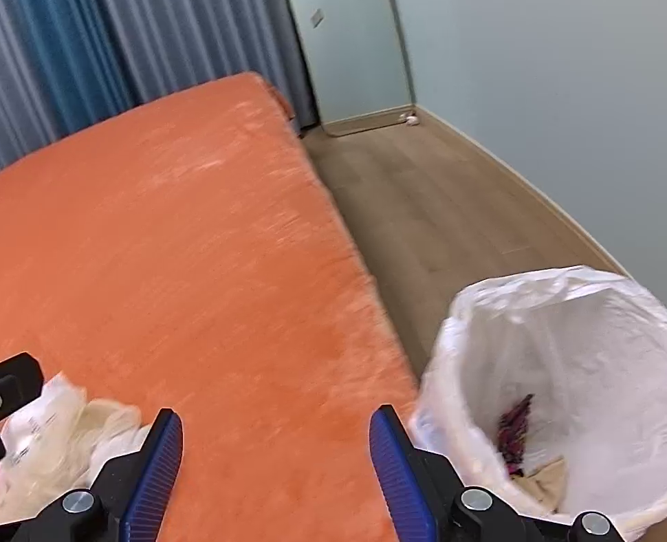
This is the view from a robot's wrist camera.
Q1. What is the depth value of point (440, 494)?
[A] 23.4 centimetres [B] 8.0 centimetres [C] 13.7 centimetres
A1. B

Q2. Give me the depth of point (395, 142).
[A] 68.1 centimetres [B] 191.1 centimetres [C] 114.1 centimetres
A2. B

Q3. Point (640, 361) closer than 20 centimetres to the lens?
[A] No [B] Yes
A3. A

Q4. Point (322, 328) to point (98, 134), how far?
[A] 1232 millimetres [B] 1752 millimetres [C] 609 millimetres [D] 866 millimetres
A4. A

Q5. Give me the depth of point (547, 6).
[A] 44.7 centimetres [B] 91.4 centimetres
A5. B

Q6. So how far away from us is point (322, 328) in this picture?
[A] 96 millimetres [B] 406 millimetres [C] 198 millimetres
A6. B

